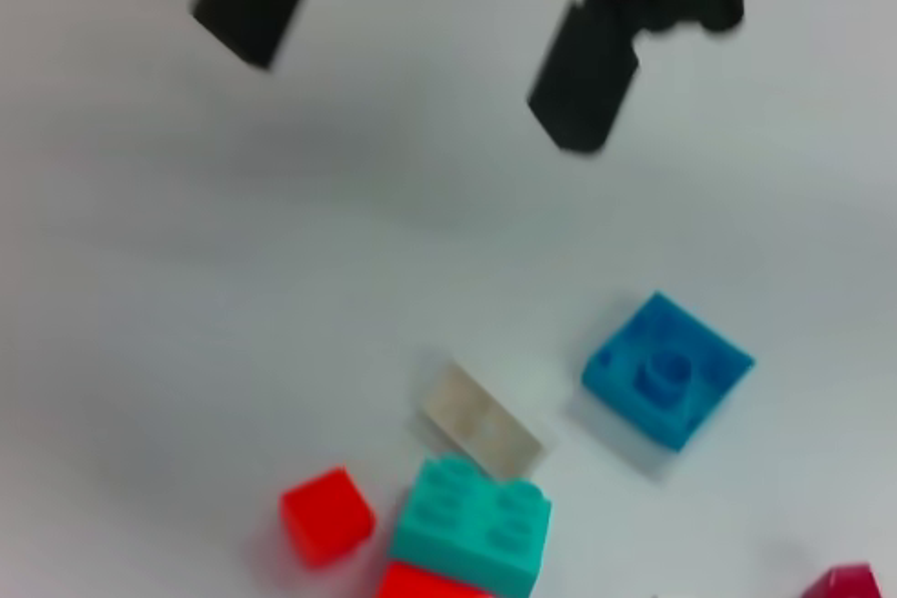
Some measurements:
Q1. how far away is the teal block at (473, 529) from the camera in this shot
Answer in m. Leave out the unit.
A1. 0.234

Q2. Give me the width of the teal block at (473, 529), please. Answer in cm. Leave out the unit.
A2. 3.0

